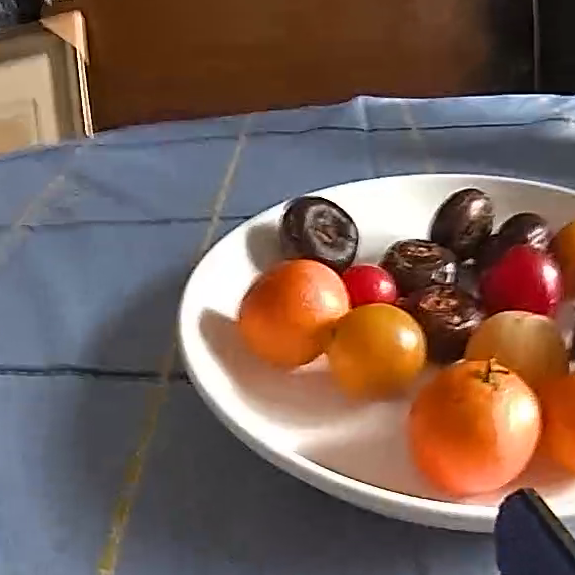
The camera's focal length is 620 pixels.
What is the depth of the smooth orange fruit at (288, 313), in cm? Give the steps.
Real size ~ 4.5 cm
Edges: (263, 358), (318, 263)
Size in pixels = sqrt((318 - 263)**2 + (358 - 263)**2) = 110 px
Distance from the camera = focal length * real size / size in pixels = 620 * 4.5 / 110 = 25.4 cm
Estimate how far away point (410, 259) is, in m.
0.29
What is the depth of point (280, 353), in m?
0.25
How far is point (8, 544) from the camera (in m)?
0.21
